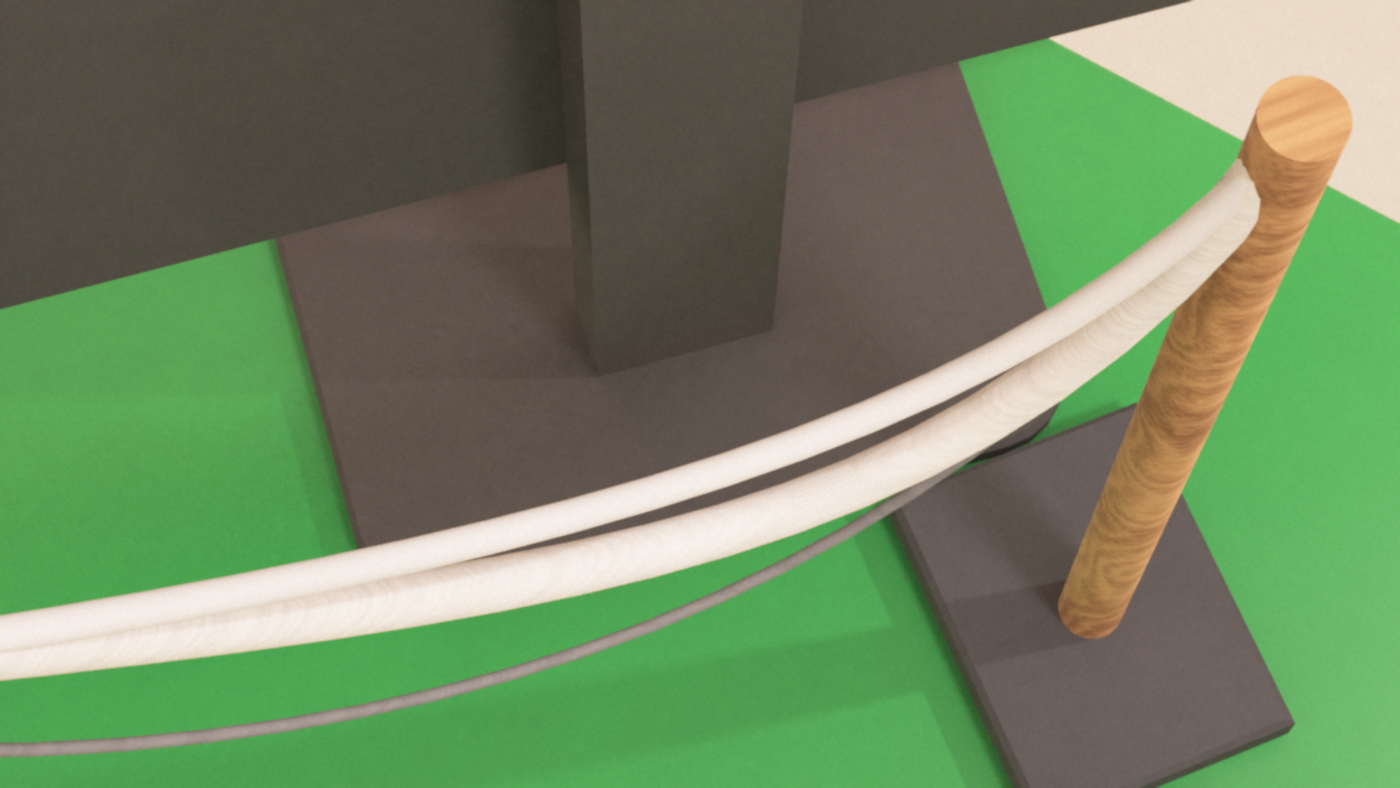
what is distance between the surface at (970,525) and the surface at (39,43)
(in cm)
about 32.9 cm
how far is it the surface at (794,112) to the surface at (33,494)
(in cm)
about 26.0 cm
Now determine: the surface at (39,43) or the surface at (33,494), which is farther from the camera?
the surface at (33,494)
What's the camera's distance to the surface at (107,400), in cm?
about 95.4 cm
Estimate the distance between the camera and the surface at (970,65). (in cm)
about 99.8 cm
